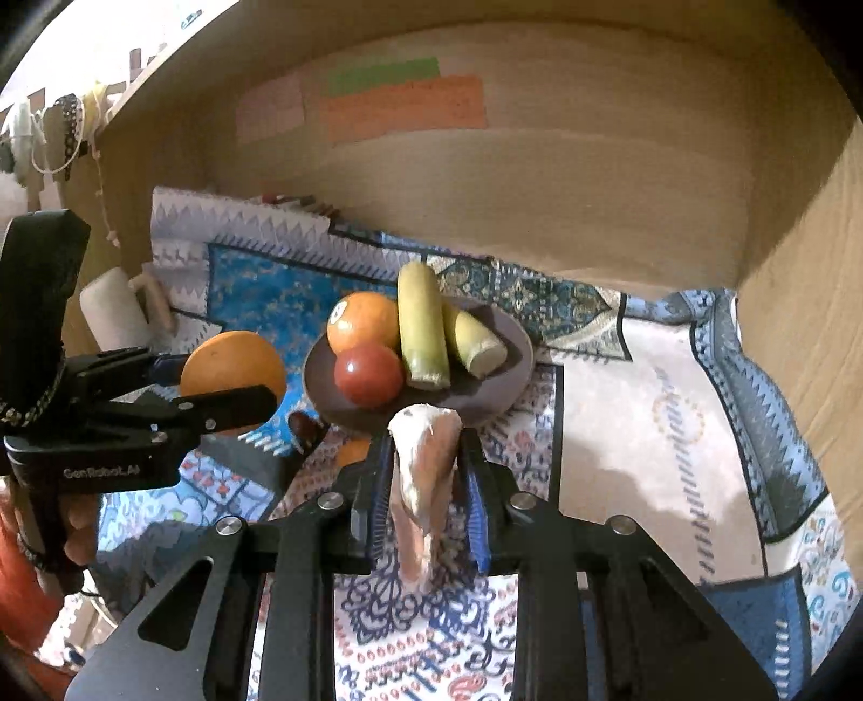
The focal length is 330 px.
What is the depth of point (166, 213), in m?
0.268
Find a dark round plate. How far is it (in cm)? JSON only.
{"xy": [478, 400], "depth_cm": 24.4}
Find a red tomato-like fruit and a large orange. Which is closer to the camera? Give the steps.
Red tomato-like fruit: at (370, 376), depth ≈ 22.5 cm
Large orange: at (364, 317), depth ≈ 26.2 cm
Compare the depths: 22.5 < 26.2
Closer: red tomato-like fruit
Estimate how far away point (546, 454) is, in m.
0.207
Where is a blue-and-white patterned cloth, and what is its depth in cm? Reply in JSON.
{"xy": [645, 414], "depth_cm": 21.8}
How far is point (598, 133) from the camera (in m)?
0.243
